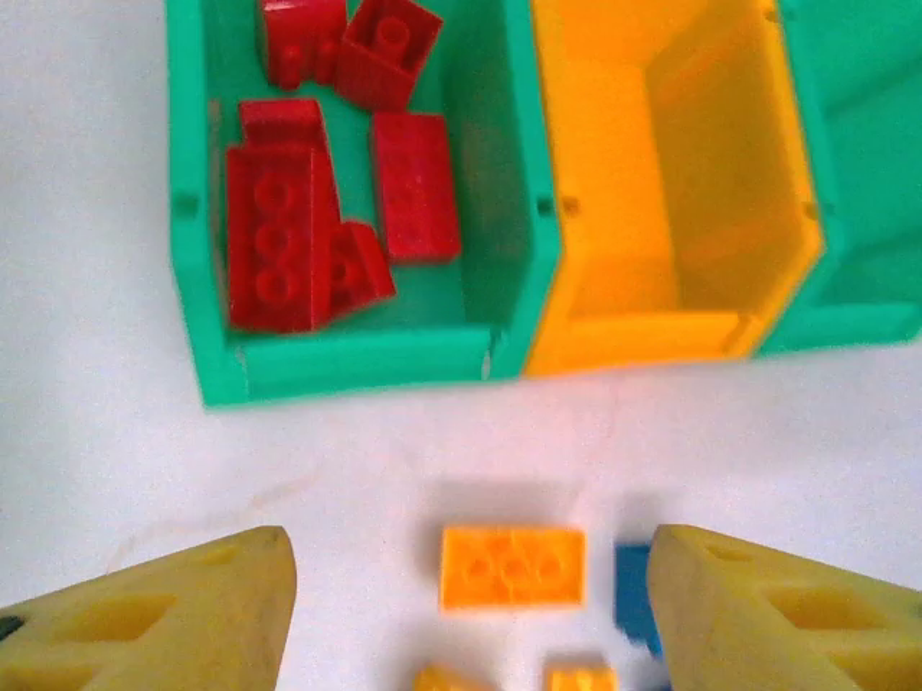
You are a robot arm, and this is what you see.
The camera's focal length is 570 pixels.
Please report the distance between the lens and the yellow lego near 494,567.
9.1 inches.

Width of the yellow lego near 494,567 please.
1.3 inches.

Depth of the small red lego near 298,29 from the viewer?
8.5 inches.

